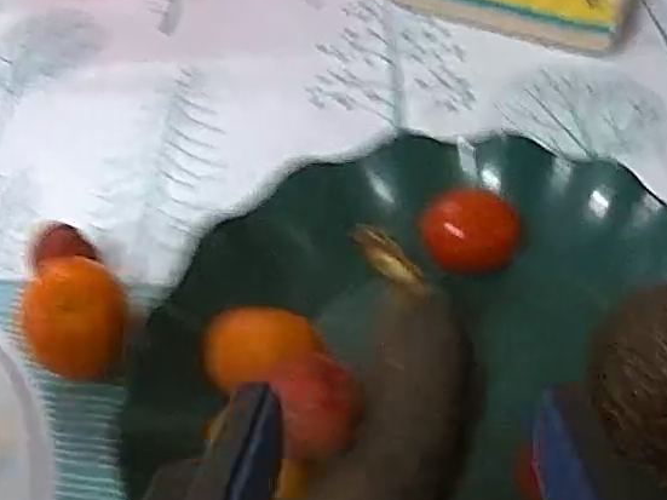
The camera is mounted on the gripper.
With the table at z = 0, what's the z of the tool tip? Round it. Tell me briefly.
To bring its tips level with the table, the hand must descend 12 cm.
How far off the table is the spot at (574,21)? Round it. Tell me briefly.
Measured up from the table, the spot at (574,21) is at 2 cm.
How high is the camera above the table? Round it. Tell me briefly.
The lens's height over the table is 25 cm.
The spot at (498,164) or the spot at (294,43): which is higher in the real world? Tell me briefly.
Of the spot at (498,164) and the spot at (294,43), the spot at (498,164) is higher.
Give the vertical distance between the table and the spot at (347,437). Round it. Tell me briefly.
Relative to the table, the height of the spot at (347,437) is 4 cm.
